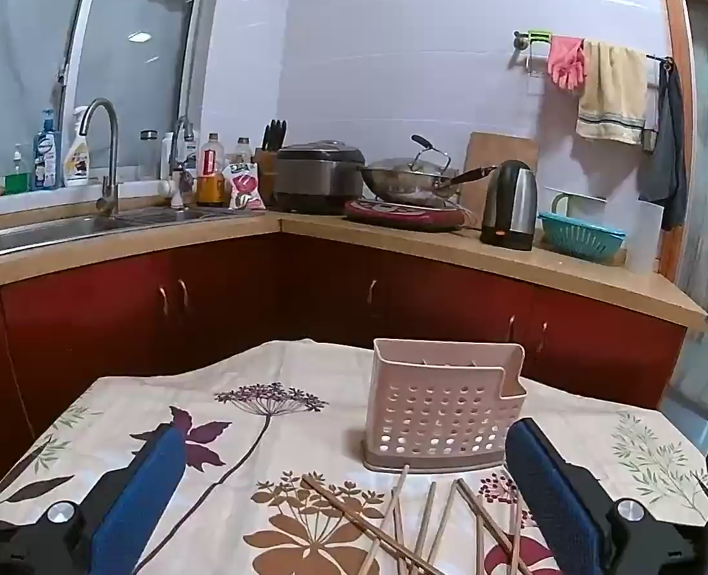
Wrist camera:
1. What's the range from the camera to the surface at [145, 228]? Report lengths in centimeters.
79.4 cm.
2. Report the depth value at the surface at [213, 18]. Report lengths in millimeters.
1303 mm.
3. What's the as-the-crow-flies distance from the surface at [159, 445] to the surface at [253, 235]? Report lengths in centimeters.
99.7 cm.
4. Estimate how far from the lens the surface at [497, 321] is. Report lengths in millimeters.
853 mm.
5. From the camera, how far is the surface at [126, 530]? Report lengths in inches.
2.6 in.
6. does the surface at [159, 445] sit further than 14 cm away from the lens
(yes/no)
No.
